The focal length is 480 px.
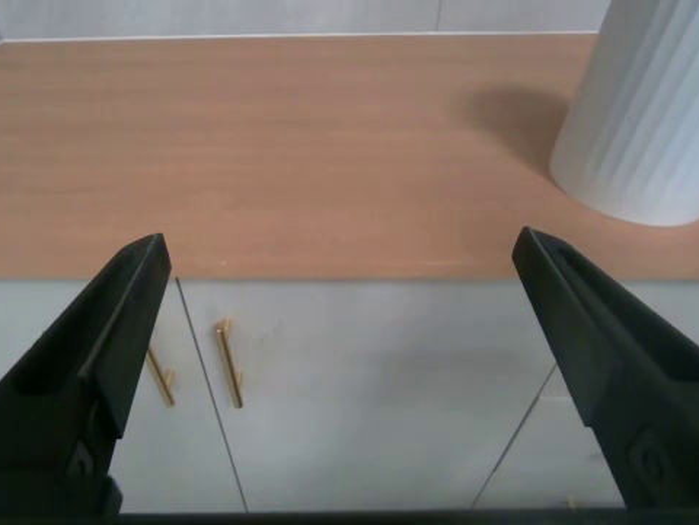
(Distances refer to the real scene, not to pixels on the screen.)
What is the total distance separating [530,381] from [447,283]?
23.0cm

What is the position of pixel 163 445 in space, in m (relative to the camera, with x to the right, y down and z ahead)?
(-0.275, 0.270, 0.672)

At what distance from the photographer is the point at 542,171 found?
532 mm

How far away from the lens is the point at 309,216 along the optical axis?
1.491ft

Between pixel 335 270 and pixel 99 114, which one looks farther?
pixel 99 114

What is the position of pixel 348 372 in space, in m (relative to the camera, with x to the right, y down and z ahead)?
(-0.003, 0.125, 0.542)

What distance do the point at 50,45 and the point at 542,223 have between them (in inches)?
33.57

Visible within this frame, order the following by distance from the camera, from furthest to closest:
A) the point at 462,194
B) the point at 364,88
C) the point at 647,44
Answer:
the point at 364,88, the point at 462,194, the point at 647,44

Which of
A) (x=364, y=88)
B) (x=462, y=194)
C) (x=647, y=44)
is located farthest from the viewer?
(x=364, y=88)

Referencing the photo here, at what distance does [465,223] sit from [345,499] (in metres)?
0.674

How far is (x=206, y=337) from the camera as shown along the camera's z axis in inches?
18.70

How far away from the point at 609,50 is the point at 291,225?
31.4 centimetres

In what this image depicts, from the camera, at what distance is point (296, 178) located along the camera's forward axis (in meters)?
0.502

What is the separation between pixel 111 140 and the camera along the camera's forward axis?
54.6 cm

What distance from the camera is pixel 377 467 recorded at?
0.764 meters

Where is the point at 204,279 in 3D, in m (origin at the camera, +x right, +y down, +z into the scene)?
(-0.126, 0.014, 0.398)

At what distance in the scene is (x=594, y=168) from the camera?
46.4 centimetres

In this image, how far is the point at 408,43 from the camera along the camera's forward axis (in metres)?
0.831

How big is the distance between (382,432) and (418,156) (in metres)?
0.378

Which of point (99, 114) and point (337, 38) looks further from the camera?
point (337, 38)

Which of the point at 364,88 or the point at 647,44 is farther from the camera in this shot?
the point at 364,88

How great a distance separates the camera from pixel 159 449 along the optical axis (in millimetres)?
686

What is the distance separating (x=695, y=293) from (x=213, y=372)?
501 millimetres
